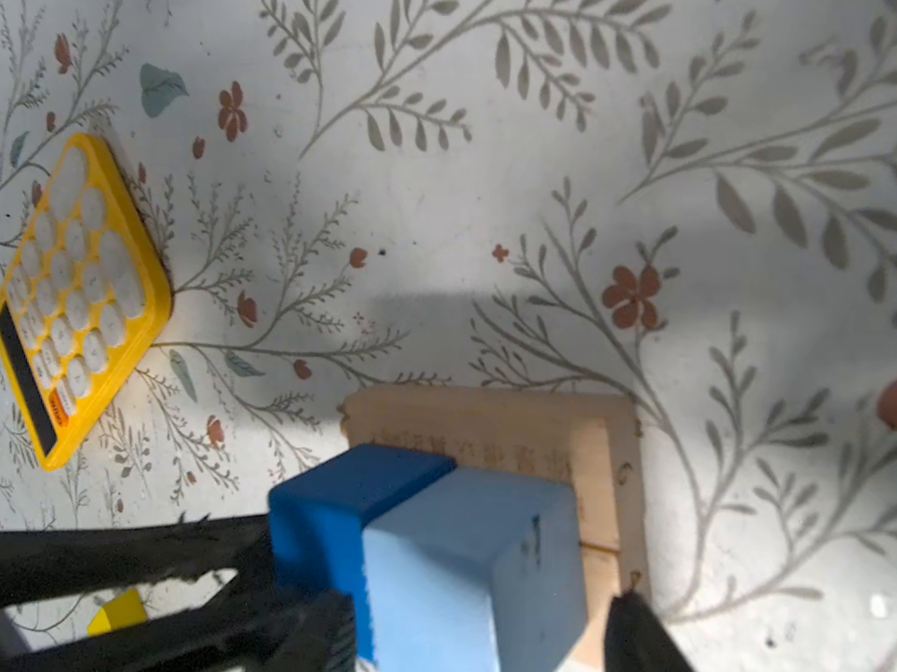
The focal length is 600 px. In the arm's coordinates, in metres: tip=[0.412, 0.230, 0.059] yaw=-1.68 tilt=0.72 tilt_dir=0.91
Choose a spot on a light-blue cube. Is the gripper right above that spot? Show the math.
Light-blue cube: at (472, 557)
Spot straight below the gripper: (491, 609)
Gap right in the picture ≈ -0.003 m
Gap up in the picture ≈ 0.008 m
Picture right, in the arm's axes = (cos(yaw), sin(yaw)) = (cos(-1.68), sin(-1.68)) = (-0.109, -0.994)
Picture up, in the arm's axes = (-sin(yaw), cos(yaw)) = (0.994, -0.109)
Move = gap right × picture right + gap up × picture up = -0.003 × (-0.109, -0.994) + 0.008 × (0.994, -0.109) = (0.008, 0.002) m
Target = tip + move = (0.412, 0.230) + (0.008, 0.002) = (0.420, 0.232) m
Length of the move = √(0.008² + 0.002²) = 0.008 m
Lined up (within 0.02 m)? 0.008 < 0.02, so yes
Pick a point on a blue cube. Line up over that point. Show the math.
Blue cube: at (335, 498)
Spot straight below the gripper: (491, 609)
Gap right in the picture ≈ -0.040 m
Gap up in the picture ≈ 0.006 m
Picture right, in the arm's axes = (cos(yaw), sin(yaw)) = (cos(-1.68), sin(-1.68)) = (-0.109, -0.994)
Picture up, in the arm's axes = (-sin(yaw), cos(yaw)) = (0.994, -0.109)
Move = gap right × picture right + gap up × picture up = -0.040 × (-0.109, -0.994) + 0.006 × (0.994, -0.109) = (0.010, 0.039) m
Target = tip + move = (0.412, 0.230) + (0.010, 0.039) = (0.422, 0.269) m
Length of the move = √(0.010² + 0.039²) = 0.040 m
Lined up to begin with (within 0.02 m)? 0.040 ≥ 0.02, so no
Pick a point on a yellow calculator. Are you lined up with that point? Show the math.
Yellow calculator: at (85, 292)
Spot straight below the gripper: (491, 609)
Gap right in the picture ≈ -0.220 m
Gap up in the picture ≈ 0.029 m
Picture right, in the arm's axes = (cos(yaw), sin(yaw)) = (cos(-1.68), sin(-1.68)) = (-0.109, -0.994)
Picture up, in the arm's axes = (-sin(yaw), cos(yaw)) = (0.994, -0.109)
Move = gap right × picture right + gap up × picture up = -0.220 × (-0.109, -0.994) + 0.029 × (0.994, -0.109) = (0.053, 0.216) m
Target = tip + move = (0.412, 0.230) + (0.053, 0.216) = (0.465, 0.446) m
Length of the move = √(0.053² + 0.216²) = 0.222 m
Lined up (within 0.02 m)? 0.222 ≥ 0.02, so no
